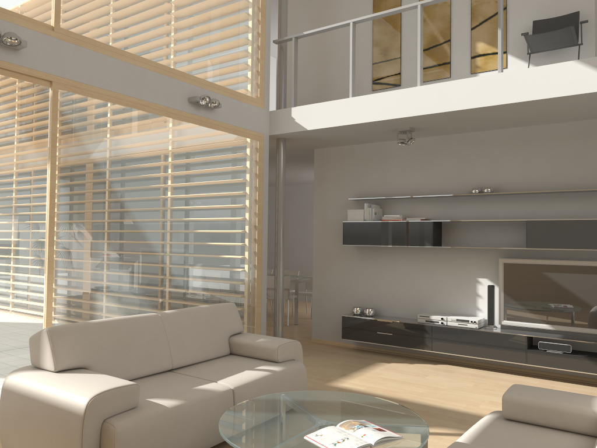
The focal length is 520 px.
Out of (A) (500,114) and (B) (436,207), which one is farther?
(B) (436,207)

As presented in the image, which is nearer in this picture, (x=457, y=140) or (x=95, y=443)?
(x=95, y=443)

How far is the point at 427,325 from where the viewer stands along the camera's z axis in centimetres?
598

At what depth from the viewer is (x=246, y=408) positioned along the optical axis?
3211 millimetres

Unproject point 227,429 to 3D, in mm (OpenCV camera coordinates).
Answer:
(-394, 1131, 2853)

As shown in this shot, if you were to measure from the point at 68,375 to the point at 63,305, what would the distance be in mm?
1179

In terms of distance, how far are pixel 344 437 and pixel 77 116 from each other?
129 inches

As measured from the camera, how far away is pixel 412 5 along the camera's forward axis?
540cm

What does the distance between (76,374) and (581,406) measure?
288 cm

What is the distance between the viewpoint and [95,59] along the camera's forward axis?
14.5ft

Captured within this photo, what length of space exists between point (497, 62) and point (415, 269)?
2594mm

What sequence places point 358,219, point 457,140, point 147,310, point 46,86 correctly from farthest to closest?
point 358,219, point 457,140, point 147,310, point 46,86

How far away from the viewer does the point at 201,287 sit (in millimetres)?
5420

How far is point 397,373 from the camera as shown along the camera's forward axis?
5.56 meters

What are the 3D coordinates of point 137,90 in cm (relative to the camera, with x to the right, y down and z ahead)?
(-148, -124, 477)

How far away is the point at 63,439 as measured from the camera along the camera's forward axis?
2.82 metres

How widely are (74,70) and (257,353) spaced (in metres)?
2.77

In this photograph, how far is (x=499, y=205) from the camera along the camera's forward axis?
5848 mm

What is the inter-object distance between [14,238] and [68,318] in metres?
0.77

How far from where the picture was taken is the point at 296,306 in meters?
8.63

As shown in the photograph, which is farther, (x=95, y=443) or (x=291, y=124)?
(x=291, y=124)

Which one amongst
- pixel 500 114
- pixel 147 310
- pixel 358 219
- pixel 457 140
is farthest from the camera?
pixel 358 219

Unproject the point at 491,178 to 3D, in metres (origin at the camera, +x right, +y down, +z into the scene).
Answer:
(2.21, -0.52, 5.91)
